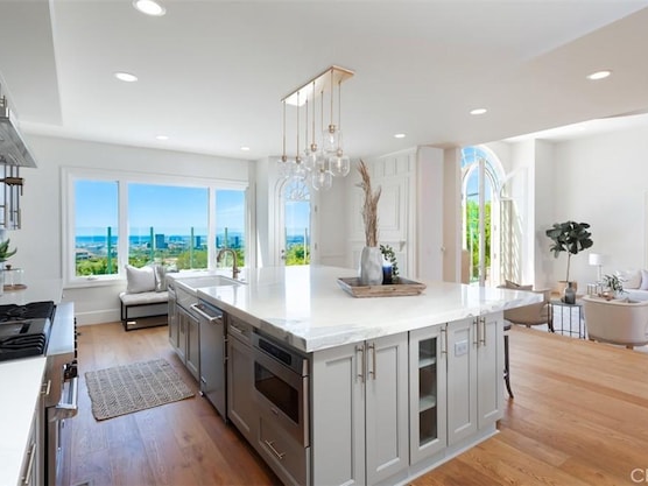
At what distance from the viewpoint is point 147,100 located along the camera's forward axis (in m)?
3.57

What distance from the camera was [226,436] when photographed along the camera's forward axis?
7.79 feet

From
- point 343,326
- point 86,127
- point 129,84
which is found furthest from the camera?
point 86,127

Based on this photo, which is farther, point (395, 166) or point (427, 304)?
point (395, 166)

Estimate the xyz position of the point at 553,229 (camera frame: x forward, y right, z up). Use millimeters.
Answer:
(8027, 5221, 318)

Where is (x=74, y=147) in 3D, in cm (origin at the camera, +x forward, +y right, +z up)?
(519, -355, 136)

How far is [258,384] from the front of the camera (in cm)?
200

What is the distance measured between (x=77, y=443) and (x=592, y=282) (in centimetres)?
910

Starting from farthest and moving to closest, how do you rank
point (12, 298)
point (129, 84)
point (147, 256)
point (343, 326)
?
1. point (147, 256)
2. point (129, 84)
3. point (12, 298)
4. point (343, 326)

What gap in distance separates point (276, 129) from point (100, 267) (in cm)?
344

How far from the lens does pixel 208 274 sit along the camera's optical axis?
367 cm

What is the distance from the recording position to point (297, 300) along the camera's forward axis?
2.21 meters

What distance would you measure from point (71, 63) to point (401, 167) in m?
4.39

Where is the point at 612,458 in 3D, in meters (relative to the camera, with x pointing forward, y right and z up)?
(2.04, 1.67, -1.25)

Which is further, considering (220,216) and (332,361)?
(220,216)

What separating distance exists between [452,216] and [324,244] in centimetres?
244

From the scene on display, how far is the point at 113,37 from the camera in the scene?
2421 mm

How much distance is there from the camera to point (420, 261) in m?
5.46

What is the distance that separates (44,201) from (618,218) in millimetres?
10236

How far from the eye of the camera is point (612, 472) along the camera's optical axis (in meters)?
1.92

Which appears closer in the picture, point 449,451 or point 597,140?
point 449,451

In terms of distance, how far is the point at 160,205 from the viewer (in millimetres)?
5921

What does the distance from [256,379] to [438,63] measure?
2.59m
